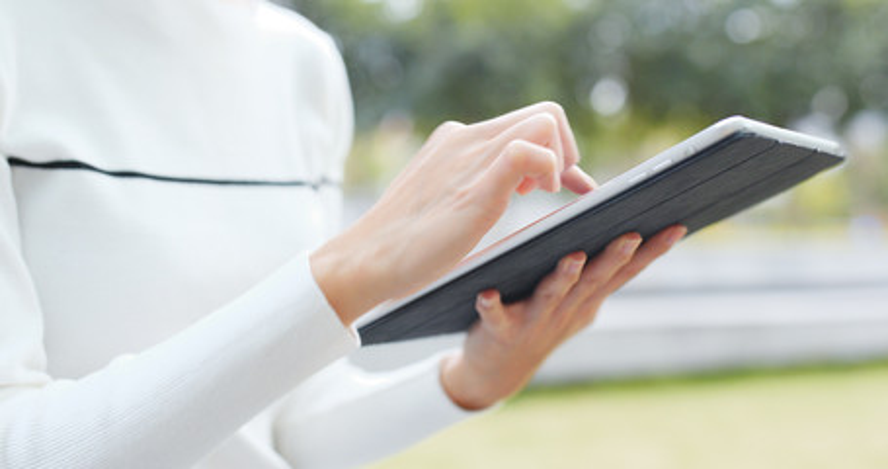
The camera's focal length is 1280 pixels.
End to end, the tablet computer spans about 24.0 cm.
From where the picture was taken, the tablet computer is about 57.6 cm away.
